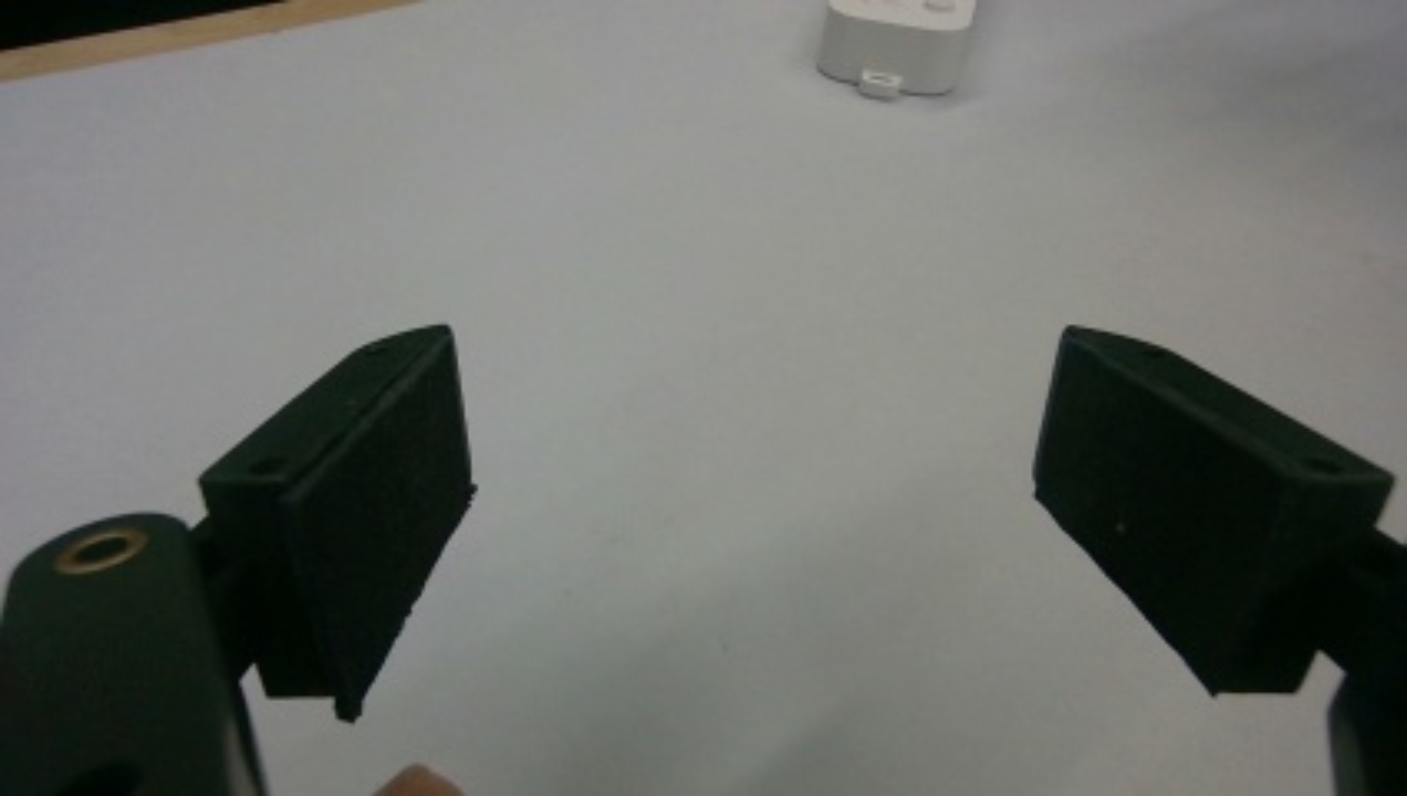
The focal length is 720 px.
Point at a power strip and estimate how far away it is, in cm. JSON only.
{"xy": [897, 38], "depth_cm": 33.6}
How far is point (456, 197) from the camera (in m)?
0.288
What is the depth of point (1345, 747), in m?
0.063
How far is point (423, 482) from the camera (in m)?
0.088
